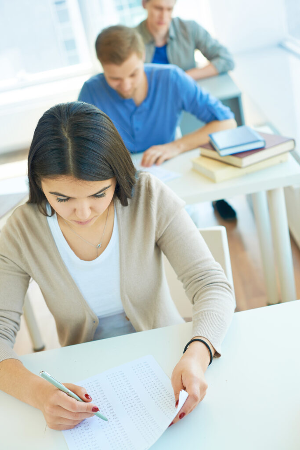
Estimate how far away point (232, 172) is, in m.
1.67
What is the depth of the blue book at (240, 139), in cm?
165.7
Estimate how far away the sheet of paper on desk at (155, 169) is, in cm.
183.7
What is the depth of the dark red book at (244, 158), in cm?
164.7
